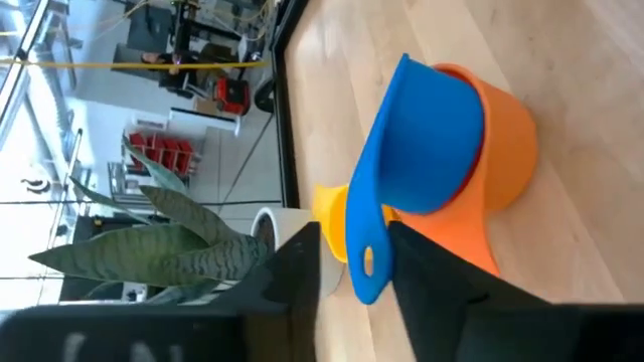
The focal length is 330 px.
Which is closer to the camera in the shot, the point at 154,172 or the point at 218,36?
the point at 154,172

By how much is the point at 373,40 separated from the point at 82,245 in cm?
31.8

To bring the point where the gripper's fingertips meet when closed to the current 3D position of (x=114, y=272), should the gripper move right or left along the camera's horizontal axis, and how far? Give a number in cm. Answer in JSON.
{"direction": "left", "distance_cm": 16.1}

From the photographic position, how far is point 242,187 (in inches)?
139.86

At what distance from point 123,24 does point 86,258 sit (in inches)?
167.79

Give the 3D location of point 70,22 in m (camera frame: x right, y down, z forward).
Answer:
(-2.658, -1.695, 3.377)

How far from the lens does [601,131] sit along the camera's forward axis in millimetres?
155

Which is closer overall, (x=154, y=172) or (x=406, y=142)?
(x=406, y=142)

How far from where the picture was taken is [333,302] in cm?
35.3

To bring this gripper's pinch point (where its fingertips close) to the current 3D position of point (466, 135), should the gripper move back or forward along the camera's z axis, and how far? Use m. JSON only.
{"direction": "forward", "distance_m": 0.029}

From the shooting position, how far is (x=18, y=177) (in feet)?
10.814

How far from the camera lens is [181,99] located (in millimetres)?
3985

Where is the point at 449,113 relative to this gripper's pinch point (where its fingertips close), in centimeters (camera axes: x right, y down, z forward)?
(4.2, -4.9, 2.7)

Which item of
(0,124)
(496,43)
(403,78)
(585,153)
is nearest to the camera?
(403,78)

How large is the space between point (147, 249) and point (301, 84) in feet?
1.138

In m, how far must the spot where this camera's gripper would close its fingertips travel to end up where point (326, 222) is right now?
0.206

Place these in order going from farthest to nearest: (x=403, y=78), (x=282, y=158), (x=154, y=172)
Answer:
1. (x=282, y=158)
2. (x=154, y=172)
3. (x=403, y=78)

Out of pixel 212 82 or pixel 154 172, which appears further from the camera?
pixel 212 82

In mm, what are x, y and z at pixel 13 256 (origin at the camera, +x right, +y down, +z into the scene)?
(-2855, 669, 2962)

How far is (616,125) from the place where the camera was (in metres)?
0.150

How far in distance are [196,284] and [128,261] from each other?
67 mm

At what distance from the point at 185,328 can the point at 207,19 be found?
3910mm

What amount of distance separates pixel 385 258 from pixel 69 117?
4678mm

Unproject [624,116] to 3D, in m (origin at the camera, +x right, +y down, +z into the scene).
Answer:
(0.138, -0.031, 0.148)

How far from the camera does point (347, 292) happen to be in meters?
0.332

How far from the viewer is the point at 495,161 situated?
14.8 centimetres

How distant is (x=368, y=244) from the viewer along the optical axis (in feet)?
0.355
